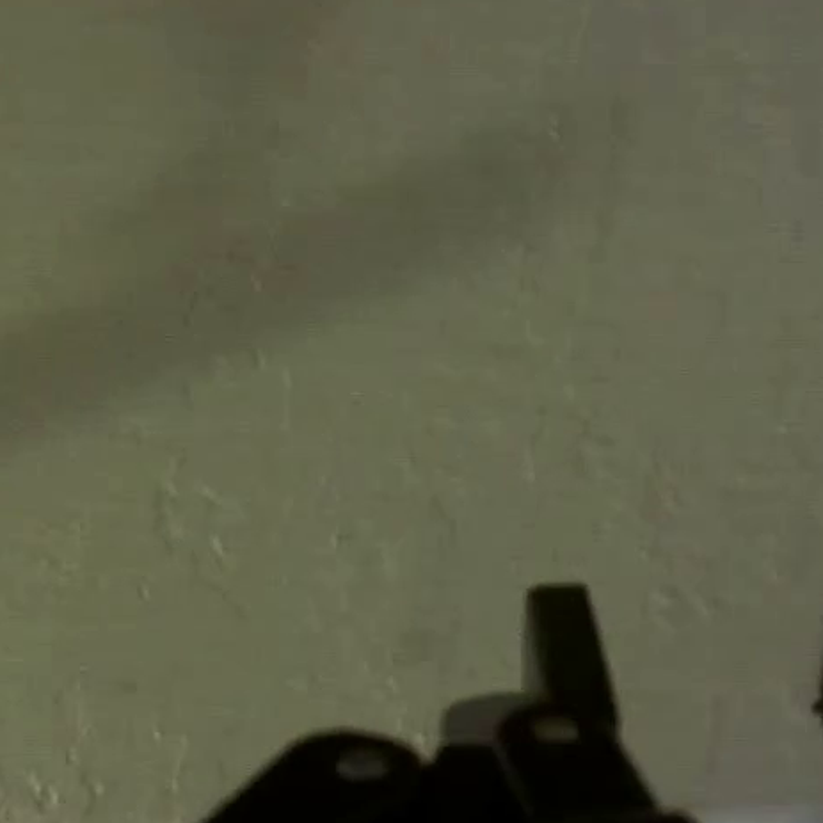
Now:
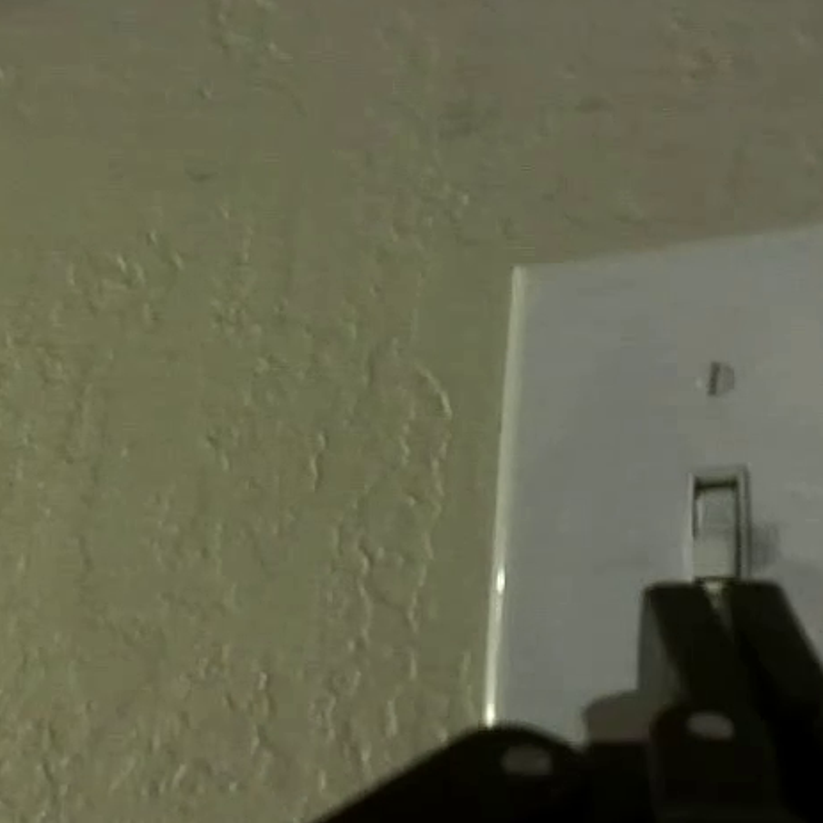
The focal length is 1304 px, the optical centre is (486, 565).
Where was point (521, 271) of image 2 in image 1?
out of view
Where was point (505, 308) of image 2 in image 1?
out of view
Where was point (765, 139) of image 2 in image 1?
[747, 697]
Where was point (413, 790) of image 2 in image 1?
on the gripper
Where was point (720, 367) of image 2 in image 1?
out of view
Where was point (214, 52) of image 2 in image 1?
[156, 547]
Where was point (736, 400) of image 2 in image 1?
out of view
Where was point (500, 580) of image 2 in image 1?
out of view
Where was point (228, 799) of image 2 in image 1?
out of view
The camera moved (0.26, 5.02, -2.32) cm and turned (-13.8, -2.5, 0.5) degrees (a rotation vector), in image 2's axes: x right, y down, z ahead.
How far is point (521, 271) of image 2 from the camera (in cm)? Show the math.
Same point in image 1: out of view, so can't triangulate
Depth by eye ≈ 26.2 cm
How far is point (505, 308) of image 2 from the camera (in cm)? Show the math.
Same point in image 1: out of view, so can't triangulate
Depth by eye ≈ 26.0 cm
